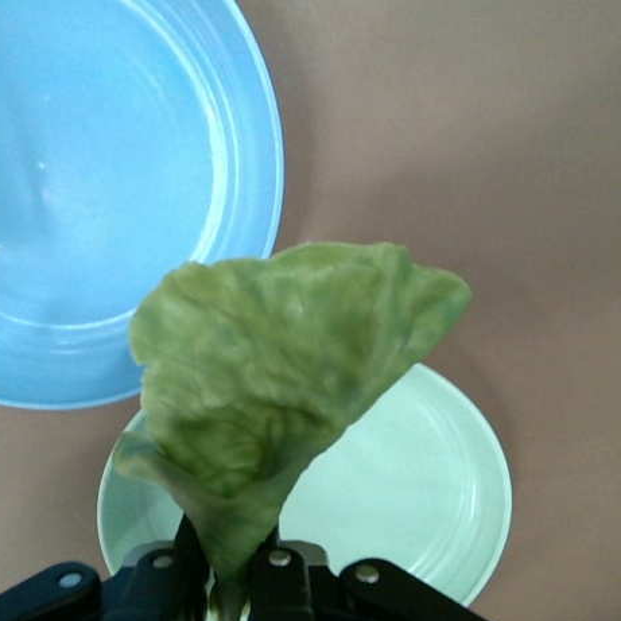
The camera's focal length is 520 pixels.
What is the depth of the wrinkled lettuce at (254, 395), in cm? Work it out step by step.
Physical size ~ 5.6 cm
Edges: (136, 312), (328, 447)
Size in pixels = sqrt((328 - 136)**2 + (447 - 312)**2) = 235 px
Depth = focal length * physical size / size in pixels = 520 * 5.6 / 235 = 12.4 cm
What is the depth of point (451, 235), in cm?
23.0
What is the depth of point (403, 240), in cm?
23.0
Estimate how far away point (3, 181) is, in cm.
21.6
